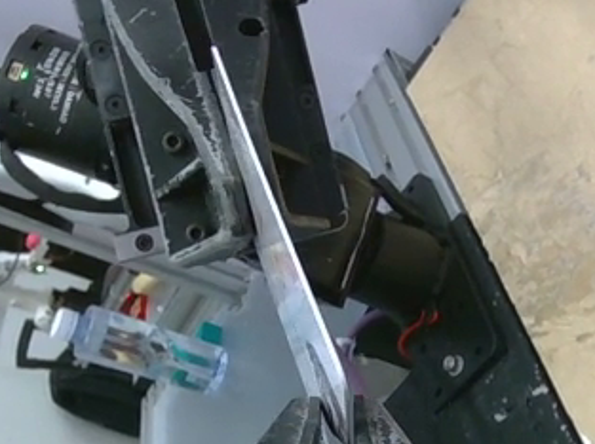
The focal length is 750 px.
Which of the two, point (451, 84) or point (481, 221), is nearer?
point (481, 221)

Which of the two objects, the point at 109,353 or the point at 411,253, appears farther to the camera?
the point at 109,353

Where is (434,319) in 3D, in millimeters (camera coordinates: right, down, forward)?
(92, 66, 495)

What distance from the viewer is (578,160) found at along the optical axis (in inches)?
17.54

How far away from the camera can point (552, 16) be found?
529 millimetres

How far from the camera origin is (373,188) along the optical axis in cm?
46.0

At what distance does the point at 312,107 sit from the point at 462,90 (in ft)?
1.213

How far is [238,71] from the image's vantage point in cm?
21.4

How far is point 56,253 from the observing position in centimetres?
160.1

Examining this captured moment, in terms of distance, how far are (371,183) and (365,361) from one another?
162mm

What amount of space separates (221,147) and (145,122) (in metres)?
0.065

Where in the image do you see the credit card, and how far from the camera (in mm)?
(268, 217), 176 mm

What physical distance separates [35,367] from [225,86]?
6.949 feet

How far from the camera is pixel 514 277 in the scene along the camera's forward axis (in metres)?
0.456

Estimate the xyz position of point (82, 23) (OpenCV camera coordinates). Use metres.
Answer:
(-0.068, -0.063, 0.254)

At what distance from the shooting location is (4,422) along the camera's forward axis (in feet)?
9.216

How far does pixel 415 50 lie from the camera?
0.744 m

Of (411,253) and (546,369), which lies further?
(411,253)
